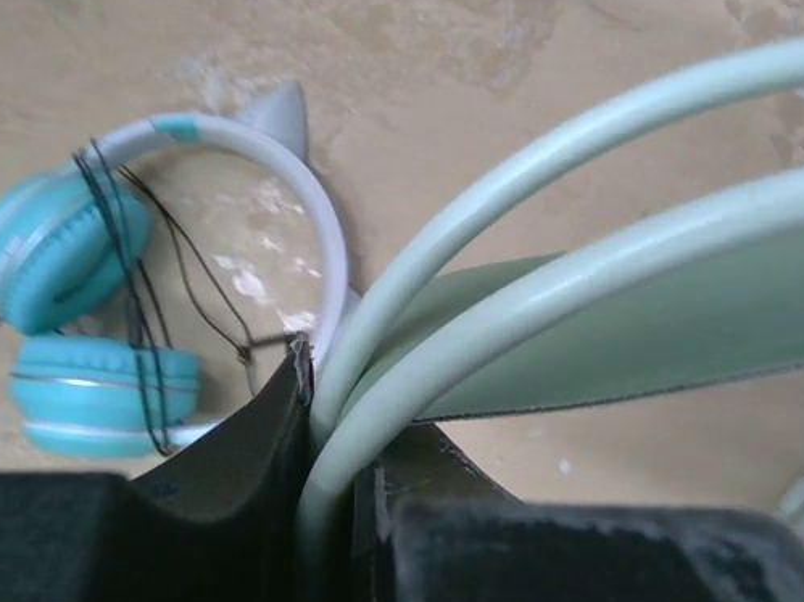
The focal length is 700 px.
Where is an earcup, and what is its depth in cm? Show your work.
Position in the image: (73, 380)
Edges: (10, 391), (195, 405)
Apparent size = sqrt((195 - 10)**2 + (405 - 391)**2) = 186 px
Actual size ~ 8.4 cm
Depth = focal length * actual size / apparent size = 700 * 8.4 / 186 = 31.6 cm
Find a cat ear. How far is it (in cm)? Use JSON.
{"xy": [271, 115], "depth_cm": 37.4}
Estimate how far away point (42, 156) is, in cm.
41.1
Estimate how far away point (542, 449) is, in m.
0.356
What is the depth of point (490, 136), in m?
0.379
